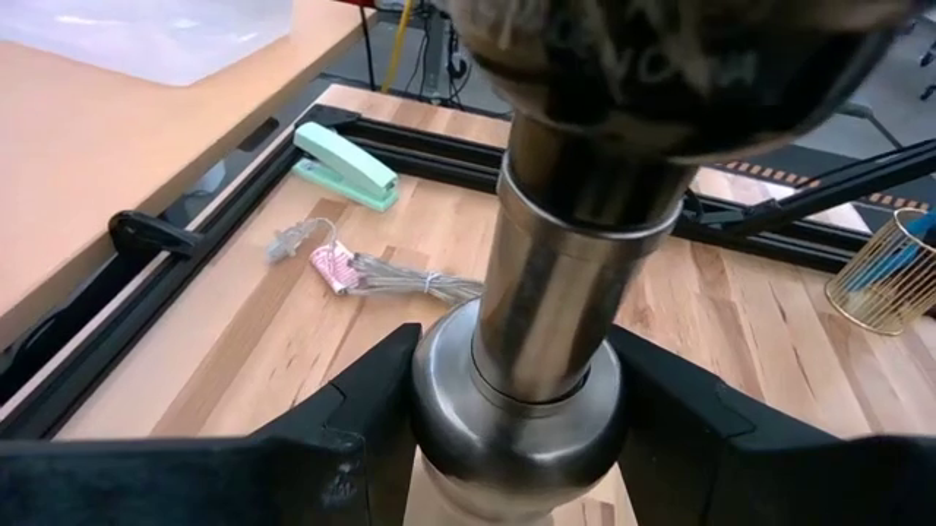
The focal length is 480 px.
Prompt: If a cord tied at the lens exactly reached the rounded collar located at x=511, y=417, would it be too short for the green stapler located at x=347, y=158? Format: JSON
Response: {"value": "yes"}

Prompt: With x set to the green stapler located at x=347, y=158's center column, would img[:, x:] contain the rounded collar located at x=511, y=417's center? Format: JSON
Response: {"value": "yes"}

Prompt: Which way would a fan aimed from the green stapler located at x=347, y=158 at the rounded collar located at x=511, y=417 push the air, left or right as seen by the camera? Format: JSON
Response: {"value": "right"}

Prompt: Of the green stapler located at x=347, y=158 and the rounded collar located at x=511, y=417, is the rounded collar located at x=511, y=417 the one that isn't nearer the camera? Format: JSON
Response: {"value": "no"}

